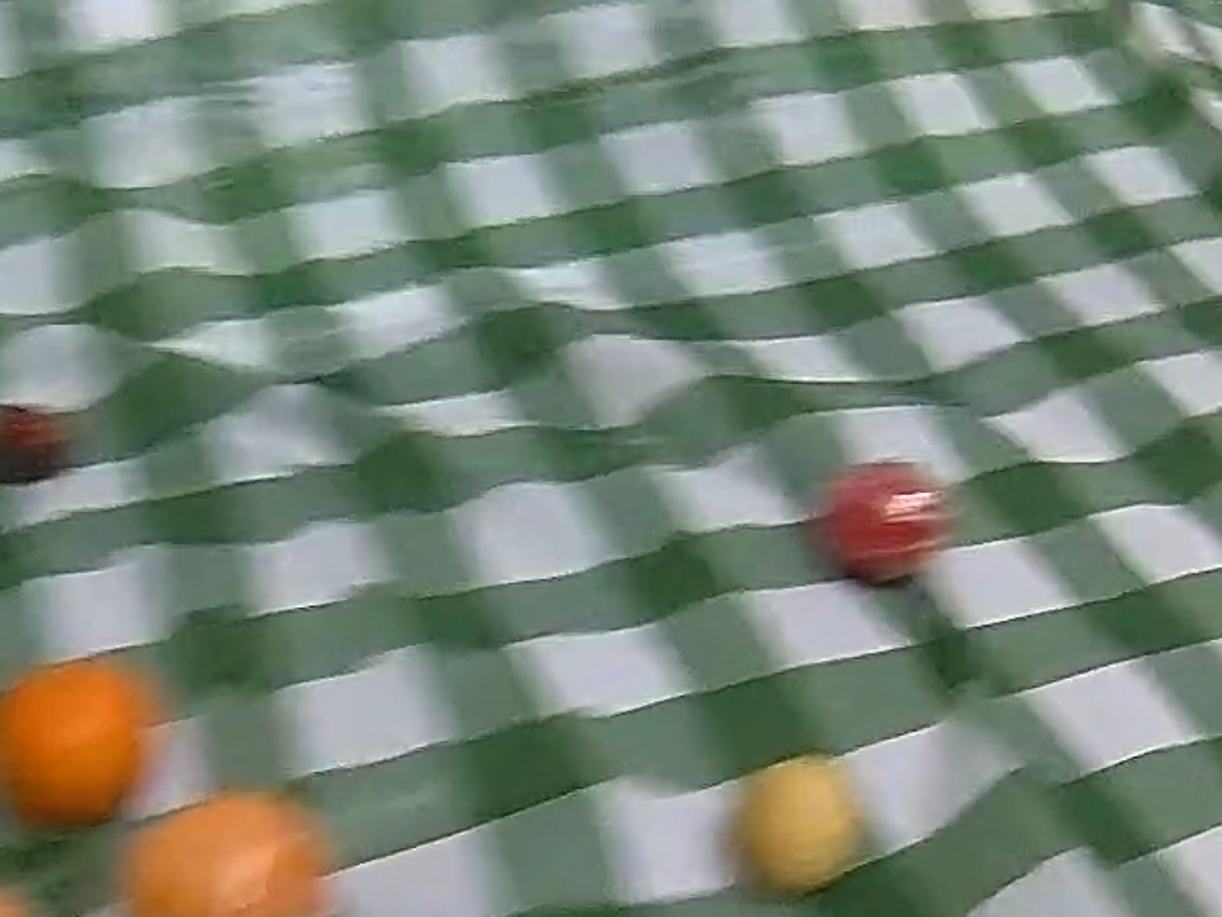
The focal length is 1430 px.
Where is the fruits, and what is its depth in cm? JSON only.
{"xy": [75, 747], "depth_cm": 29.2}
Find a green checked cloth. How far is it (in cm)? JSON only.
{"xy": [571, 2], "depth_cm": 52.4}
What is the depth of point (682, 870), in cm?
28.5
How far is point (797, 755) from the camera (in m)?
0.295
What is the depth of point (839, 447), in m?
0.403
